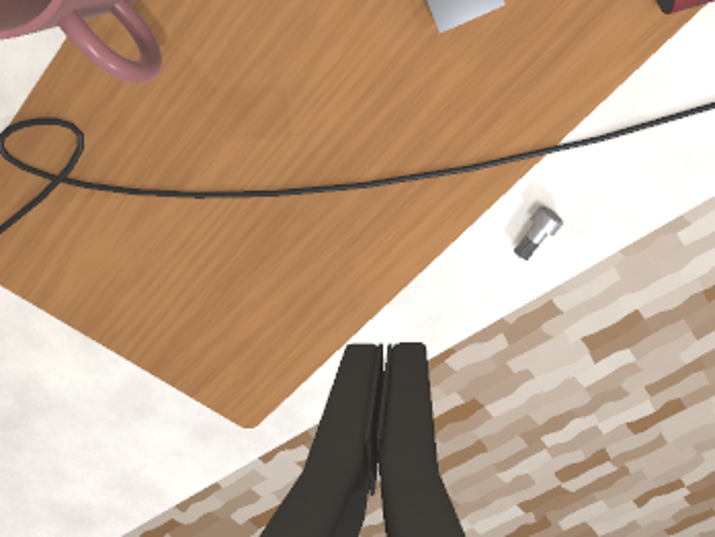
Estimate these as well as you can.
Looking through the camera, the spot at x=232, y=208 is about 391 millimetres away.
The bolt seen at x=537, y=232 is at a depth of 366 millimetres.
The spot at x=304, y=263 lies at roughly 406 millimetres from the camera.
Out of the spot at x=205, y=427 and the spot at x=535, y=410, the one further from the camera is the spot at x=535, y=410.
